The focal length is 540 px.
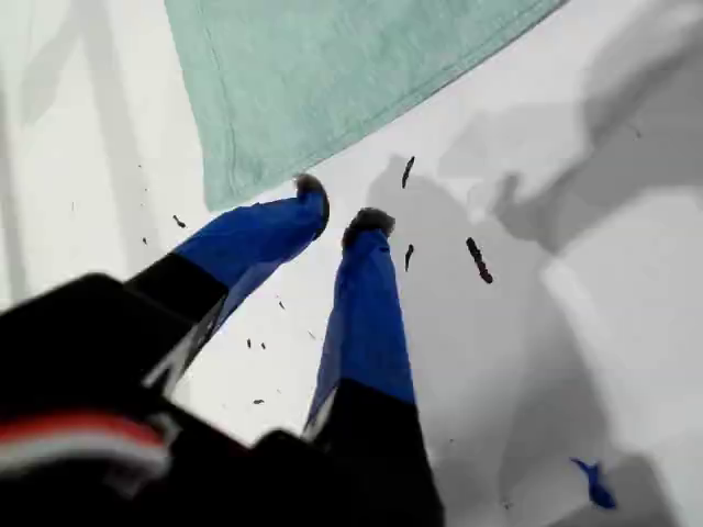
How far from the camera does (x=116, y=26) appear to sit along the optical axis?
258 mm

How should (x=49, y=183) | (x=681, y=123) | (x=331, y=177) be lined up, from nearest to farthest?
(x=681, y=123) → (x=331, y=177) → (x=49, y=183)

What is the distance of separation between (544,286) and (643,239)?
0.028m

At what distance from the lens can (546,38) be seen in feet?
0.472

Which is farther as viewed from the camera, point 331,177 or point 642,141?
point 331,177

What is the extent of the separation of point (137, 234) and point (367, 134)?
0.141m

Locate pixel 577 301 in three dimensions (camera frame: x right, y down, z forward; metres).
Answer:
(0.063, 0.010, 0.149)

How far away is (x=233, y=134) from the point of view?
0.219 metres

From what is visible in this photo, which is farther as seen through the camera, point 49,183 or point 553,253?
point 49,183

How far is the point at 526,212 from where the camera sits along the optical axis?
0.503 feet

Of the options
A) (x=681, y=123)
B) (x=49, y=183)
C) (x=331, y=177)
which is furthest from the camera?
(x=49, y=183)

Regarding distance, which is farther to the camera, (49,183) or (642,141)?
(49,183)

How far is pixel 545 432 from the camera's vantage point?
0.159 m

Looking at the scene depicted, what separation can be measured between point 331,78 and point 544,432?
13.3 centimetres

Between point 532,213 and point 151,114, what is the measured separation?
180 millimetres

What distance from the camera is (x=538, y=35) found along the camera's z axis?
0.145m

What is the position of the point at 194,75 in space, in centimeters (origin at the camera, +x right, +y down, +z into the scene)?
(-6.4, -7.9, 22.6)

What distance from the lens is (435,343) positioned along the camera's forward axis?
0.176 metres

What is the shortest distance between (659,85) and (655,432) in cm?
8.8

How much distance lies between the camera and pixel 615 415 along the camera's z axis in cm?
14.7

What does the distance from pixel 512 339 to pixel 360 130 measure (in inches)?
3.30

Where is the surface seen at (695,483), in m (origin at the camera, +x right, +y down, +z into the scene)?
(0.088, 0.056, 0.138)

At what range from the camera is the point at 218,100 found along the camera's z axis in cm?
22.0
